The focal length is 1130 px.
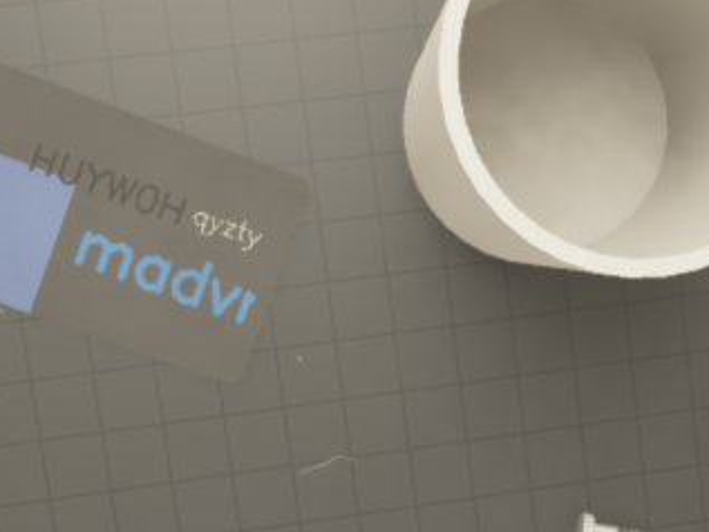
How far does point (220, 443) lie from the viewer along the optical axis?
28.3 centimetres

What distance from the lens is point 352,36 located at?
28.1 centimetres

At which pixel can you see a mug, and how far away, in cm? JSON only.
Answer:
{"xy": [640, 79], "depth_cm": 27.8}

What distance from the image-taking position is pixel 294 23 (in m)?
0.281

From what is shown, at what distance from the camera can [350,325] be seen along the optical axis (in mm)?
283

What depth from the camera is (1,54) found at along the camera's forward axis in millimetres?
280

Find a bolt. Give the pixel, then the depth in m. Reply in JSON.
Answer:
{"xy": [607, 530], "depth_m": 0.280}

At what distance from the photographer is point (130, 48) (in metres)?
0.280

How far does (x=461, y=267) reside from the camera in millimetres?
283

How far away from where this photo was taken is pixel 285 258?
0.281 meters
